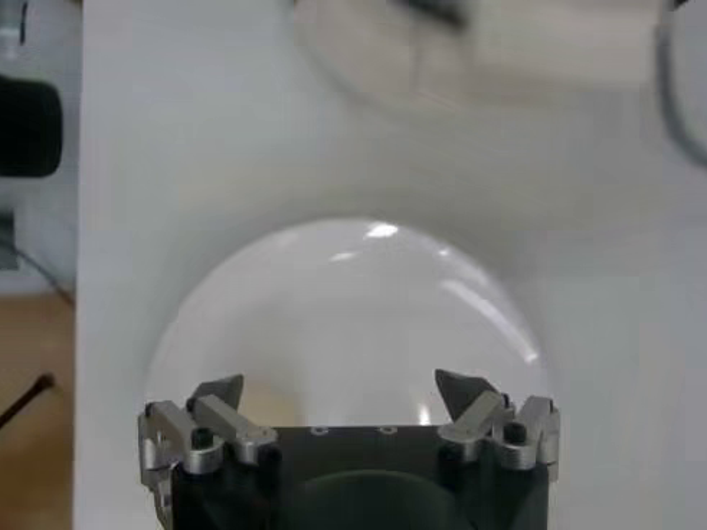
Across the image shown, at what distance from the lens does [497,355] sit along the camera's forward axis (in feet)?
1.27

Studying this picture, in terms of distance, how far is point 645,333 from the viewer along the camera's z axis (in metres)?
0.42

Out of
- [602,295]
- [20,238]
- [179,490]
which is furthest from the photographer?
[20,238]

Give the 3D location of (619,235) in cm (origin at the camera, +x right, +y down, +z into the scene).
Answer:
(22.6, -2.5, 41.8)

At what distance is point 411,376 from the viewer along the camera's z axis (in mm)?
383

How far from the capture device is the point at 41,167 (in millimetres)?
793

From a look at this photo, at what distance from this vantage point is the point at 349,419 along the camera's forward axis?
14.83 inches

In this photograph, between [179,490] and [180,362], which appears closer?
[179,490]

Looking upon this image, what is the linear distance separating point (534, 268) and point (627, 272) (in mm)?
83

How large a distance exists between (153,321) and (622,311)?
1.277 feet

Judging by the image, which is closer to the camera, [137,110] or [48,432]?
[137,110]

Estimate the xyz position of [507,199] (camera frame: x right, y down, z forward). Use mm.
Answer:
(127, -54, 405)

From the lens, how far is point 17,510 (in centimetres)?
98.6

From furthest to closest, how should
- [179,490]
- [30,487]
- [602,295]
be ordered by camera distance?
[30,487] → [602,295] → [179,490]

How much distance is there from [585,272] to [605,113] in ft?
0.45

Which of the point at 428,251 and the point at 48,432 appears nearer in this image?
the point at 428,251

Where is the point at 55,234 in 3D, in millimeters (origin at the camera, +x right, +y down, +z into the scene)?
(-536, -56, 813)

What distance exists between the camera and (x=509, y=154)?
406mm

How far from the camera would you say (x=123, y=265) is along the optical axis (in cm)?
35.6

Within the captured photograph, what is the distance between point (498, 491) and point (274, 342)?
25.1 centimetres

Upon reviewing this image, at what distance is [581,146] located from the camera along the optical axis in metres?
0.41

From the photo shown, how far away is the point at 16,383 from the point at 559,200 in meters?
1.15

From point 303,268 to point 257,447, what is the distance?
22.4cm
